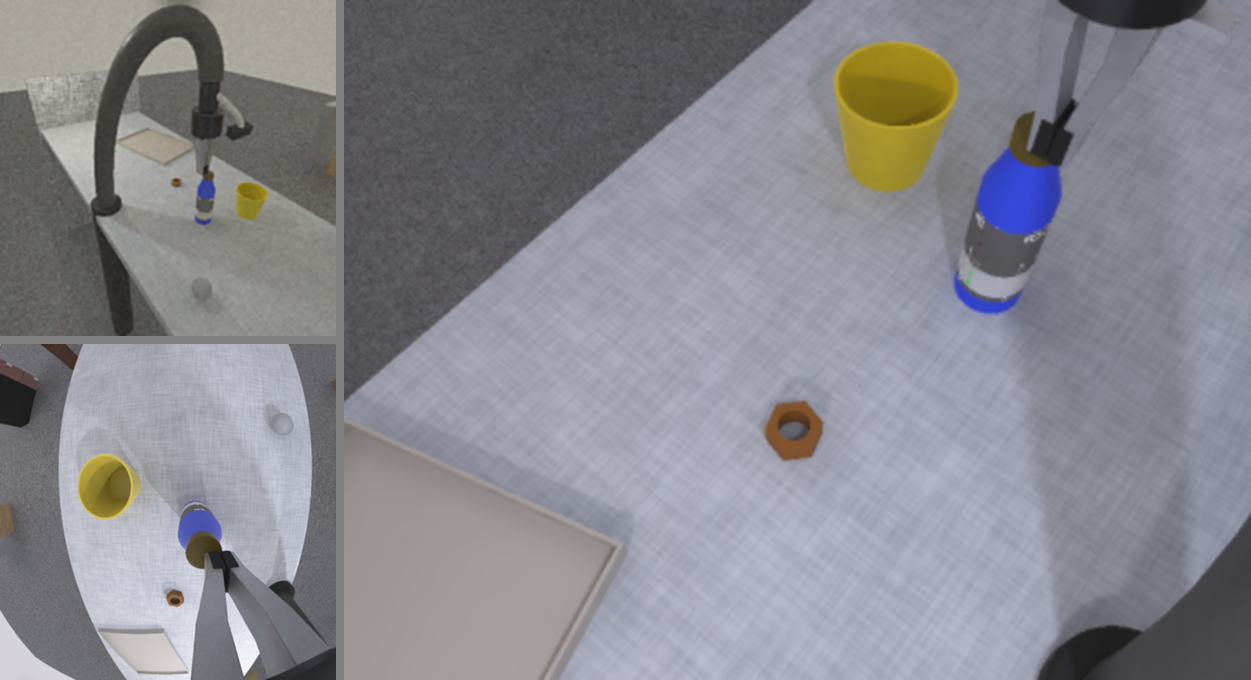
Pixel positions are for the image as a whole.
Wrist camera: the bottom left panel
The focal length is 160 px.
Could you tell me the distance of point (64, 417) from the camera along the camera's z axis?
0.267 meters

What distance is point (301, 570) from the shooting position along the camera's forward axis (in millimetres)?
935

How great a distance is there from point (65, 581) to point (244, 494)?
1.586m

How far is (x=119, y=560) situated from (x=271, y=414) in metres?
0.411

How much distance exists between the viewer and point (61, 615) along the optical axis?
53.59 inches

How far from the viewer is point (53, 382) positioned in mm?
874

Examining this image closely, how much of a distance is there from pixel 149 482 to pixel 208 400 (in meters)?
0.180

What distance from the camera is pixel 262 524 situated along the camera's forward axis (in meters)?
0.263

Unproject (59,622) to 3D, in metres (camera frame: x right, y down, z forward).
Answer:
(-1.405, 1.361, 1.406)

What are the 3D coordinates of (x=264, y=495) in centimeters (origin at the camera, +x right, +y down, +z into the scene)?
(17.2, -3.0, 25.2)

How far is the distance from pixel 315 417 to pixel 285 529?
1214 millimetres

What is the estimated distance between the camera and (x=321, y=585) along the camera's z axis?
93.5 cm

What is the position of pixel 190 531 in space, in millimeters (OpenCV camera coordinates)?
(20, 18, 148)

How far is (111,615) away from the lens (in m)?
0.351

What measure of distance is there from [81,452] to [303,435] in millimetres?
443

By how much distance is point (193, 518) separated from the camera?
0.527 feet

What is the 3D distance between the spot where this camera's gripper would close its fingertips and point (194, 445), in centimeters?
19.9

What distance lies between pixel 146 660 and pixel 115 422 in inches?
26.50

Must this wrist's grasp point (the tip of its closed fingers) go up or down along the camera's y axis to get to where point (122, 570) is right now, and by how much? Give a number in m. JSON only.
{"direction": "down", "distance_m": 0.079}

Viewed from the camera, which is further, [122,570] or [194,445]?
[122,570]

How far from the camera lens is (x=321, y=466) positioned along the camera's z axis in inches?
30.26
